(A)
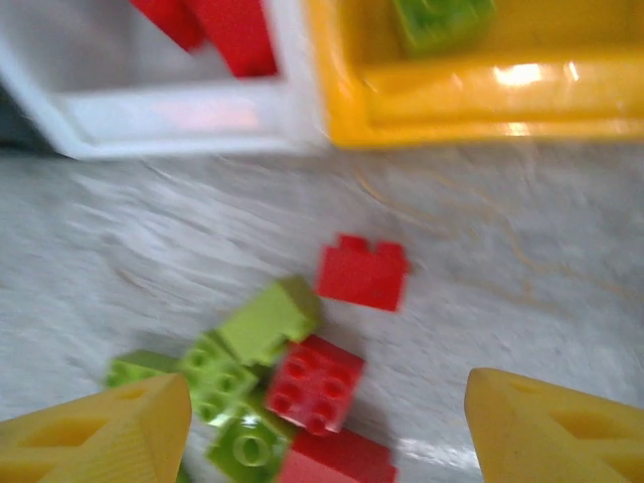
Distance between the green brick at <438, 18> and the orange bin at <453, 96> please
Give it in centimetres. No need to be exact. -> Just about 4 cm.
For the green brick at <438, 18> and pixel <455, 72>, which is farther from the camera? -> The green brick at <438, 18> lies farther out.
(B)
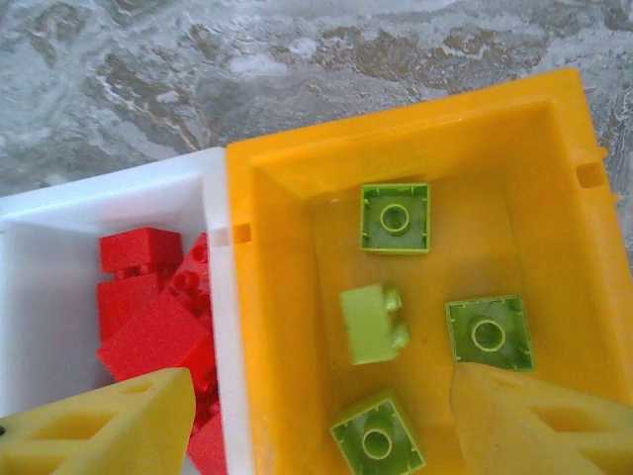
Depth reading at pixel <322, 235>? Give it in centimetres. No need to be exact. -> Pixel <322, 235> sits about 21 cm away.
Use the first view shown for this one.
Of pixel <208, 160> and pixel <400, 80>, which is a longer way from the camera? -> My answer is pixel <208, 160>.
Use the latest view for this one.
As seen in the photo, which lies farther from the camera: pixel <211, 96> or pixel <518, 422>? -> I'd go with pixel <211, 96>.
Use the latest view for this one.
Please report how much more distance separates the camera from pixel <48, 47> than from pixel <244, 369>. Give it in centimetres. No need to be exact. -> Estimated 15 cm.
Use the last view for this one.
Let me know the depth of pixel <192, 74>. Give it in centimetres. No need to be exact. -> 25 cm.
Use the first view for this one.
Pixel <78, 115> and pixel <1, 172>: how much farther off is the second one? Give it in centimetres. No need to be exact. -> Roughly 7 cm farther from the camera.
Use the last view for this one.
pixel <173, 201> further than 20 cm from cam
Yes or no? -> No
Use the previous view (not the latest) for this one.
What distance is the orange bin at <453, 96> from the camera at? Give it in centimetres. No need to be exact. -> Approximately 13 cm.
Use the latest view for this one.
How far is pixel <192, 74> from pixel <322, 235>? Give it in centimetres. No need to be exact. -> It's about 14 cm.
